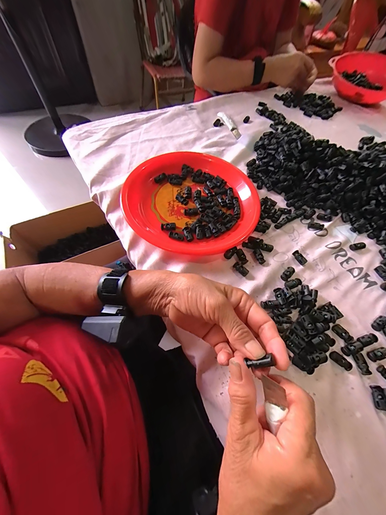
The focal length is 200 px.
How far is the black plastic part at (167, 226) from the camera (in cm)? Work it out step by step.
Edges: (160, 227), (176, 226)
Physical size ≈ 2.8 cm
Apparent size = √((176 − 160)² + (227 − 226)²) = 16 px
Distance from the camera = focal length × physical size / apparent size = 200 × 2.8 / 16 = 35.0 cm
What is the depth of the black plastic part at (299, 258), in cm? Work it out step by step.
Edges: (293, 251), (305, 264)
Physical size ≈ 3.0 cm
Apparent size = √((305 − 293)² + (264 − 251)²) = 18 px
Distance from the camera = focal length × physical size / apparent size = 200 × 3.0 / 18 = 33.3 cm
